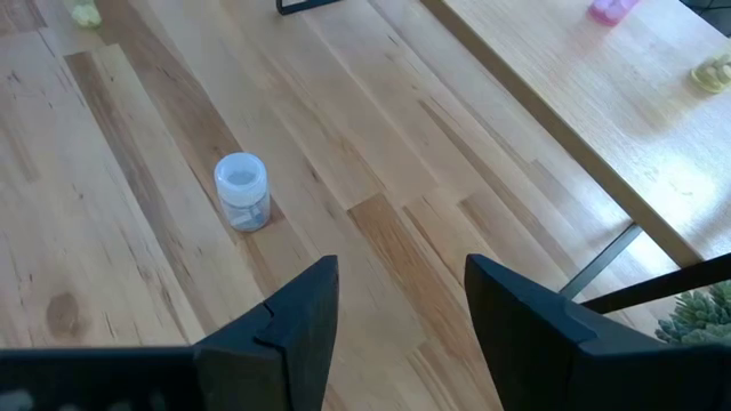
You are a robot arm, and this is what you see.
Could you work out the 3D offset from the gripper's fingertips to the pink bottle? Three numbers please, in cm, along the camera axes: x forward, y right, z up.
(13.4, 14.7, 14.5)
